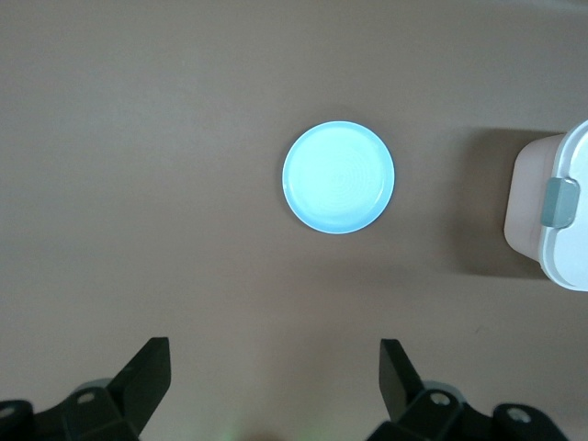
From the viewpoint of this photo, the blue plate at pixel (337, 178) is 60 centimetres away.
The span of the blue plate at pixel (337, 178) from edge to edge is 18 centimetres.
